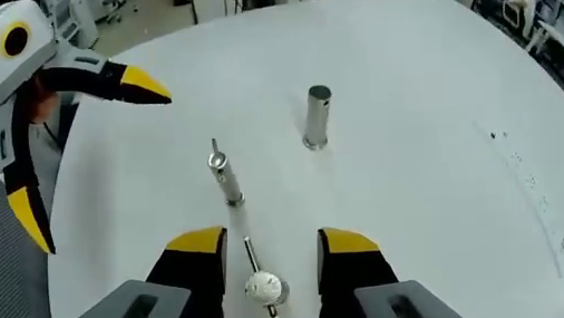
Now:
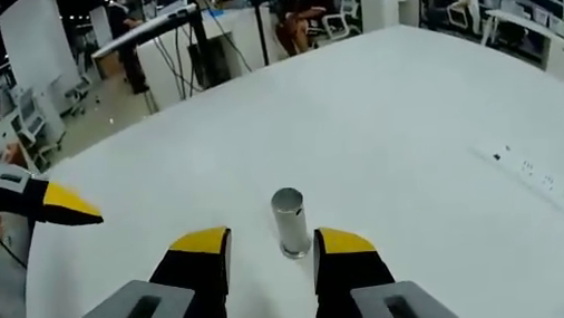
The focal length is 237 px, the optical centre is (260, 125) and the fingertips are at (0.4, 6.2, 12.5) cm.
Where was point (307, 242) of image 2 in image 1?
[324, 138]
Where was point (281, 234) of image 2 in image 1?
[307, 124]
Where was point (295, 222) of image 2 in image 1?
[321, 113]
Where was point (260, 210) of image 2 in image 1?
[292, 108]
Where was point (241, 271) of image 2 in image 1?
[264, 166]
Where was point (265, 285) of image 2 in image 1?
[283, 178]
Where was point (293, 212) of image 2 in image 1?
[322, 102]
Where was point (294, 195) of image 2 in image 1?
[325, 90]
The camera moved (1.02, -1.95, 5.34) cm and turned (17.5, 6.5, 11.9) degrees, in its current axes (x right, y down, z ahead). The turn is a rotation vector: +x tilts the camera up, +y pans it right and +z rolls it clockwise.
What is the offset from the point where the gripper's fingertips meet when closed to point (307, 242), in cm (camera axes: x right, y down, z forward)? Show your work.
Same point in image 1: (324, 138)
Lens distortion: too large to triangulate
Estimated depth ~ 16.1 cm
Right of the camera ~ 3.5 cm
Down from the camera ~ 8.9 cm
From the fingertips = (right, down, depth) - fingertips = (3.5, 8.9, 16.1) - (0.4, 6.2, 12.5) = (3.1, 2.7, 3.6) cm
Would closing now pinch that exact spot? no
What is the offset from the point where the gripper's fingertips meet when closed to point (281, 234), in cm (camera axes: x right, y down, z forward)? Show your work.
Same point in image 1: (307, 124)
Lens distortion: too large to triangulate
Estimated depth ~ 15.4 cm
Right of the camera ~ 1.5 cm
Down from the camera ~ 7.7 cm
From the fingertips = (right, down, depth) - fingertips = (1.5, 7.7, 15.4) - (0.4, 6.2, 12.5) = (1.1, 1.5, 2.9) cm
Would closing now pinch that exact spot? no
